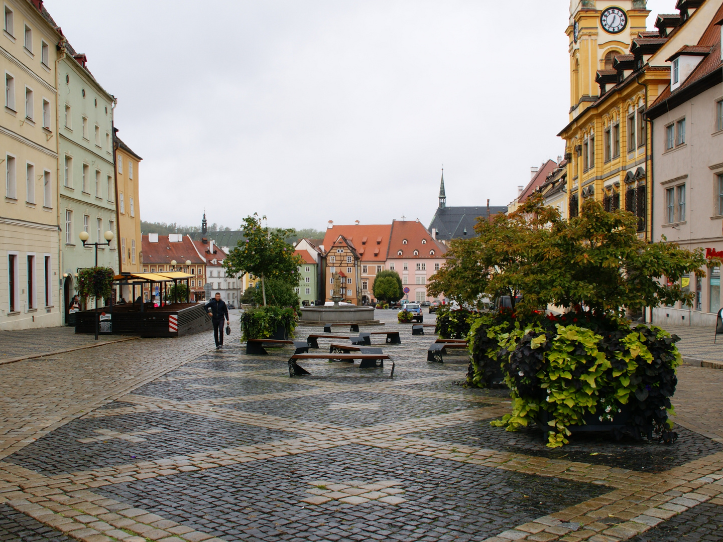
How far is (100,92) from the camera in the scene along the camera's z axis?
40.4 m

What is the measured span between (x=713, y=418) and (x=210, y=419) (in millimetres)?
6374

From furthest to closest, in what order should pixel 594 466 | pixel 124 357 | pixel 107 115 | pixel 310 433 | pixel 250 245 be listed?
pixel 107 115, pixel 250 245, pixel 124 357, pixel 310 433, pixel 594 466

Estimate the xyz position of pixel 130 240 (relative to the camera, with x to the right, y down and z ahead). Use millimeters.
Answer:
(-16554, -2175, 48651)

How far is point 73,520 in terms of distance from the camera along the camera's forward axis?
4.87m

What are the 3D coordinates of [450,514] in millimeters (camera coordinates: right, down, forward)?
(656, 1796, 5029)

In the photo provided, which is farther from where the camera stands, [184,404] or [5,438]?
[184,404]

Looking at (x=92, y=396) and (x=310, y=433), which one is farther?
(x=92, y=396)

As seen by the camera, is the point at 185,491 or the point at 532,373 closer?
the point at 185,491

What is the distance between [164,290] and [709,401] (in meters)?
30.1

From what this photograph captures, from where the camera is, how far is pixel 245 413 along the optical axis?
907 centimetres

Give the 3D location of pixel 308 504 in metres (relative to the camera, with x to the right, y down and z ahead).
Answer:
(-0.41, 1.81, 5.27)

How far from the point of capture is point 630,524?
4.82 m

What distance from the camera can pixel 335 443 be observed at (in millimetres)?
7321

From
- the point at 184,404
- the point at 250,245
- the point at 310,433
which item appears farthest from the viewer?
the point at 250,245

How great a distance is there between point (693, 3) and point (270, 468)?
122 feet

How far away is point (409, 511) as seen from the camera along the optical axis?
16.8 feet

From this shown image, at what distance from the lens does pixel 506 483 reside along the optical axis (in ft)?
19.1

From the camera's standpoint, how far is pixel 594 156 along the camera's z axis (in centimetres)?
4173

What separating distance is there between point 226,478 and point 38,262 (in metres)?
27.1

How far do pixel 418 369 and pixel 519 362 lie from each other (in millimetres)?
7272

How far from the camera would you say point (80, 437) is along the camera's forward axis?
752 centimetres

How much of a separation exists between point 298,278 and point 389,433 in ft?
87.6
